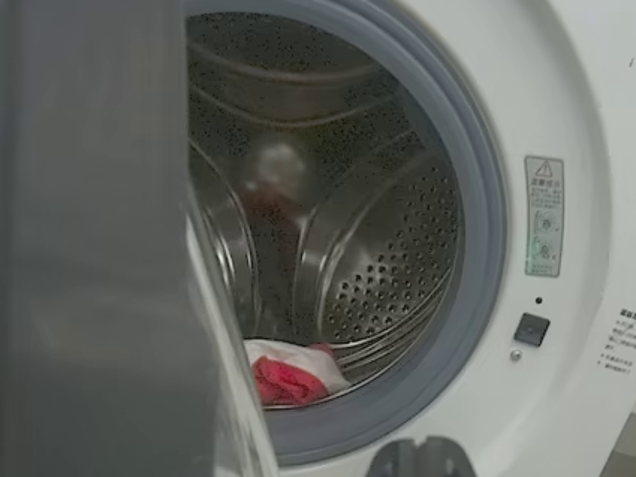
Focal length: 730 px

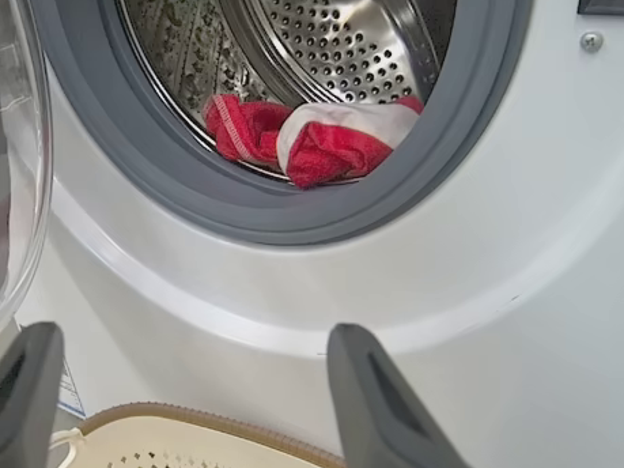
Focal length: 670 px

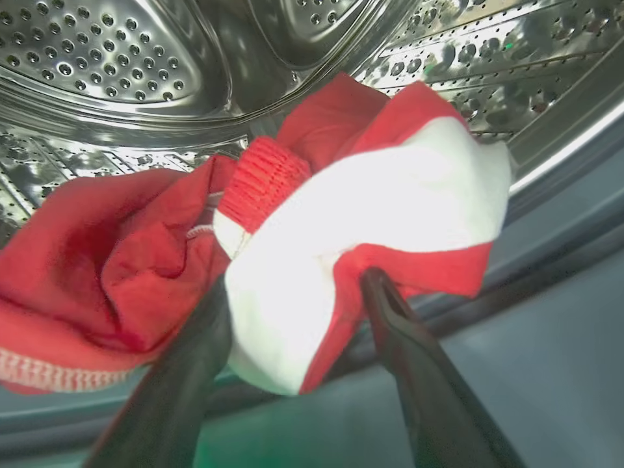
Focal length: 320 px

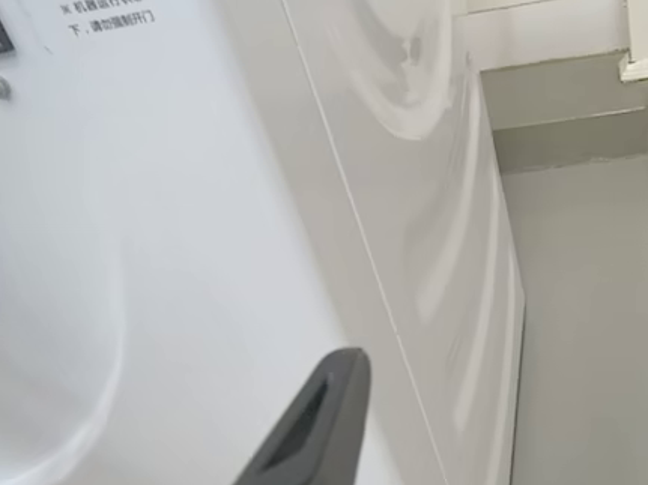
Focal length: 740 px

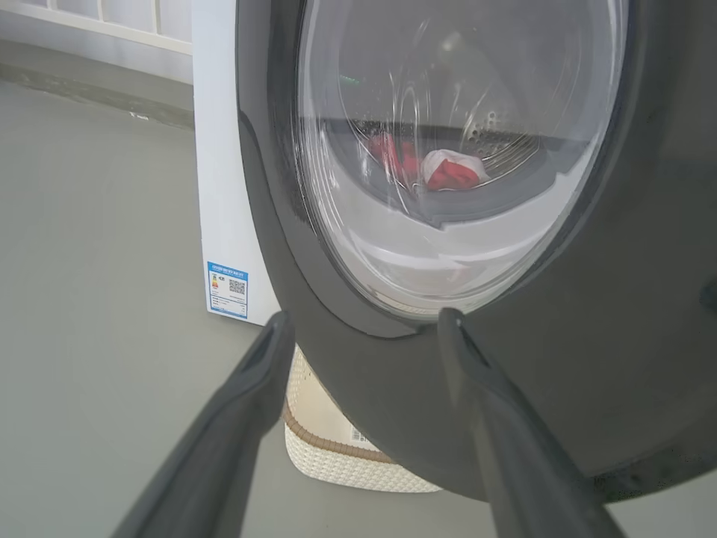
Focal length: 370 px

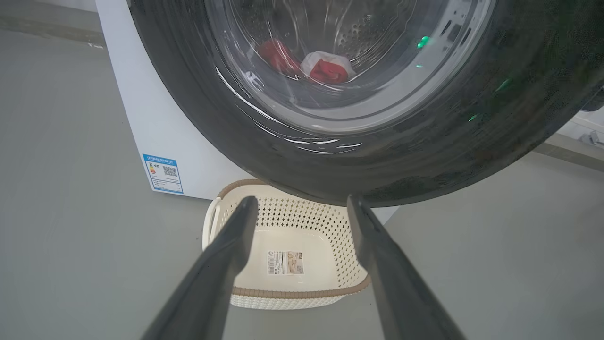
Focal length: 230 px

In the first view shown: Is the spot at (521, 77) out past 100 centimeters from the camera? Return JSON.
{"value": false}
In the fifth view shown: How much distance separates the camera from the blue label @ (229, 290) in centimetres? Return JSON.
{"value_cm": 61.4}
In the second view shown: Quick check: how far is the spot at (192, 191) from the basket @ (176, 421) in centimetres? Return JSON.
{"value_cm": 20.2}
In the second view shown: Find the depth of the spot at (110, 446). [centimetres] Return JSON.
{"value_cm": 54.5}
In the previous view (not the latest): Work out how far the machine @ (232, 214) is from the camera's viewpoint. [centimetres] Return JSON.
{"value_cm": 52.6}
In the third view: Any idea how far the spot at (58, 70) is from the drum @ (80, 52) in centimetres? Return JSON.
{"value_cm": 2.5}
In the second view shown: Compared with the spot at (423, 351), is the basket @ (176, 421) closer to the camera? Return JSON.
{"value": false}
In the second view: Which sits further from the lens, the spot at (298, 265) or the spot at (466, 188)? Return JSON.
{"value": "spot at (298, 265)"}
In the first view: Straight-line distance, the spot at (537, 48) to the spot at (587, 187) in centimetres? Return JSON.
{"value_cm": 9.4}
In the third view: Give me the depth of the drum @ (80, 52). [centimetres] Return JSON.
{"value_cm": 25.7}
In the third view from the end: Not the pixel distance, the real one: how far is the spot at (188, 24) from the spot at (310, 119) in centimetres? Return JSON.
{"value_cm": 6.4}
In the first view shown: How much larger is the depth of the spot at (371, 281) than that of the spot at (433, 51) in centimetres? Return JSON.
{"value_cm": 39.4}
